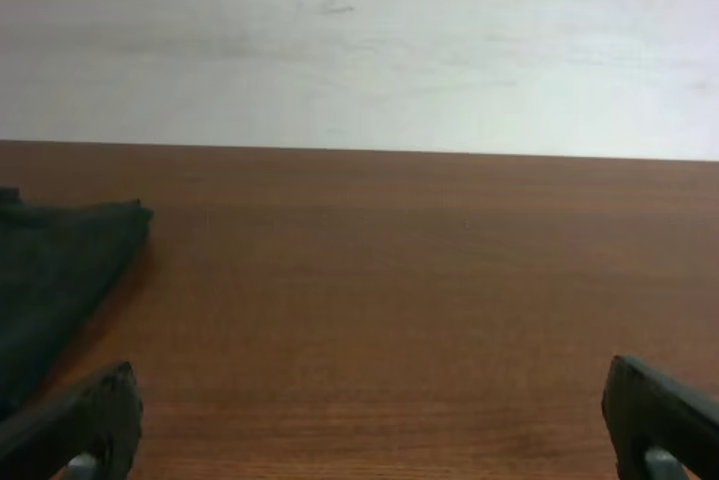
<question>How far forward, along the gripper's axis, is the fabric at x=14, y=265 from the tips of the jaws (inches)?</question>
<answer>8.5</answer>
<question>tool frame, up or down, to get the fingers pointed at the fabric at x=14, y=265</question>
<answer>down</answer>
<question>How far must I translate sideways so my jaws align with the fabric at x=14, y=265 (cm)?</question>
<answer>left 25.7</answer>
